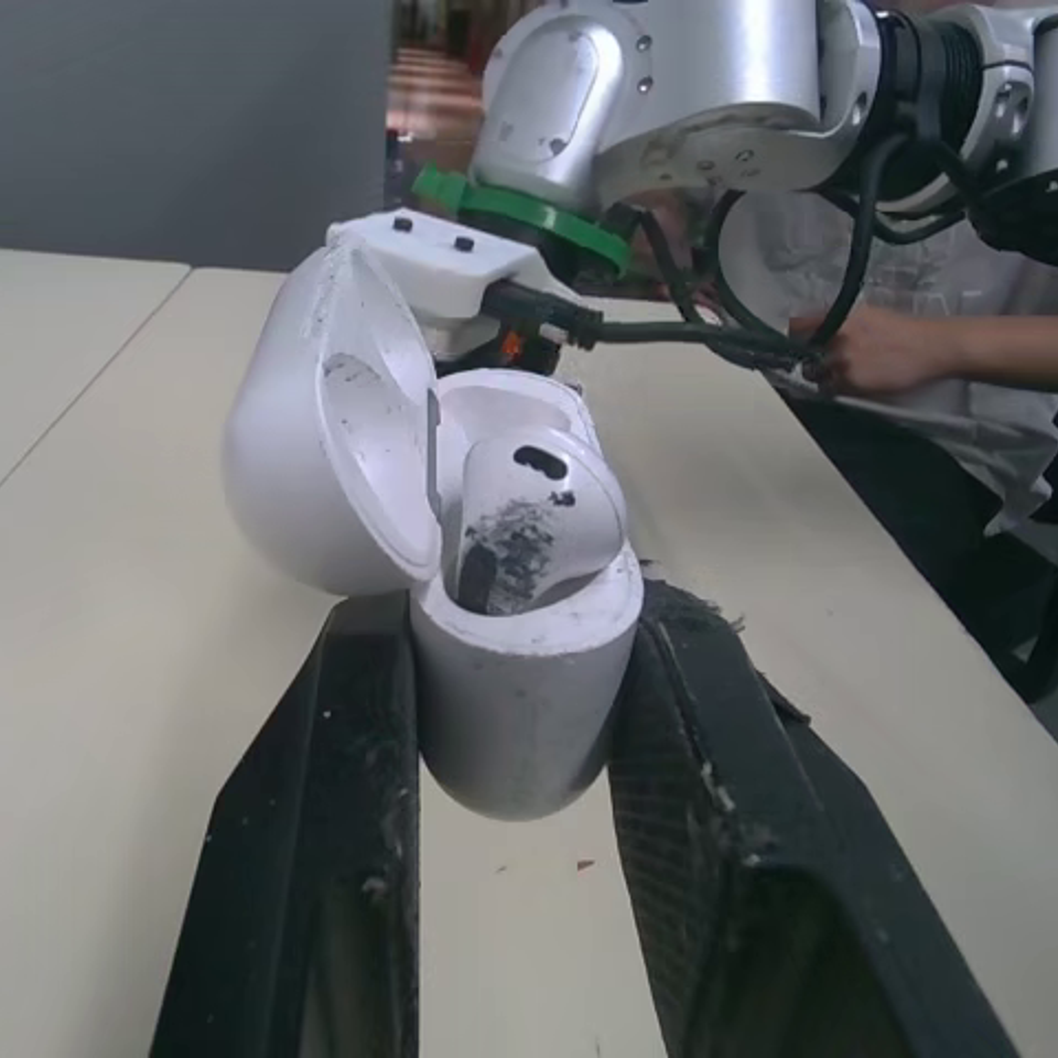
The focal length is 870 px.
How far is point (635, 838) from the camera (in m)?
0.075
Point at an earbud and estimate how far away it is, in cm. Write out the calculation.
Position in the image: (541, 497)
Endpoints: (541, 428), (541, 600)
Apparent size = 600 - 428 = 172 px
True size ≈ 1.5 cm
Distance = focal length * true size / apparent size = 870 * 1.5 / 172 = 7.6 cm
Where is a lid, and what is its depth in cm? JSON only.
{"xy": [331, 428], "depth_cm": 7.4}
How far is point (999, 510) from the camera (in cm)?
93.5
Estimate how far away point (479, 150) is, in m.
0.282
